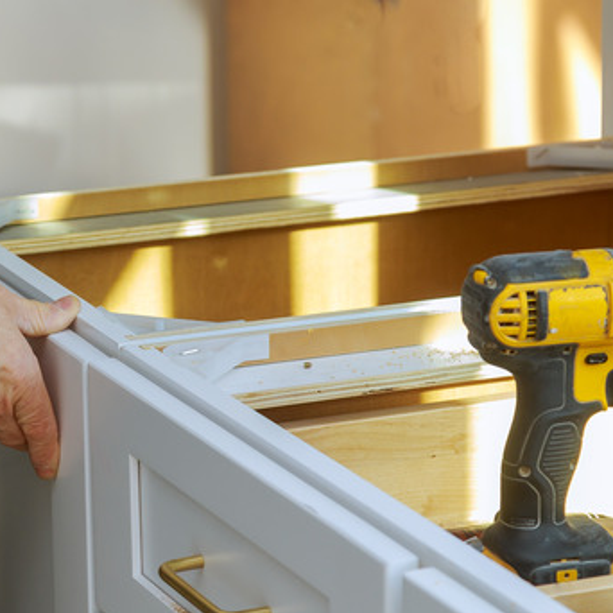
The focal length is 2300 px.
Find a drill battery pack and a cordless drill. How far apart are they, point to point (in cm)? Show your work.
Drill battery pack: at (570, 549), depth ≈ 138.7 cm
Cordless drill: at (570, 386), depth ≈ 137.3 cm
Gap in the image plane ≈ 9.9 cm
Depth gap = 138.7 - 137.3 = 1.4 cm
Straight-line distance = sqrt(gap in the image plane^2 + depth gap^2) = sqrt(9.9^2 + 1.4^2) = 10.0 cm
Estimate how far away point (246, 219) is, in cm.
199.2
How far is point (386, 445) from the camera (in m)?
1.488
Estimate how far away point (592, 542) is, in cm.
139.7
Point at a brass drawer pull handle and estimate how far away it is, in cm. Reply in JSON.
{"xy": [205, 601], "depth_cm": 132.3}
